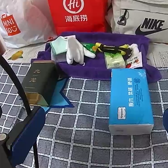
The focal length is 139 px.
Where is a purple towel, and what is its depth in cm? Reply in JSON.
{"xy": [101, 70], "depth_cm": 37.8}
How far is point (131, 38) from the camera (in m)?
0.511
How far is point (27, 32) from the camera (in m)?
0.495
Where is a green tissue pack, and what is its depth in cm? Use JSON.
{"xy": [114, 60], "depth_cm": 41.4}
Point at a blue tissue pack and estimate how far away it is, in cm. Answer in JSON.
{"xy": [130, 99], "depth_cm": 27.6}
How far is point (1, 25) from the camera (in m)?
0.470
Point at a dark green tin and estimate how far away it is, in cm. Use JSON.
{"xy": [40, 84], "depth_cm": 31.7}
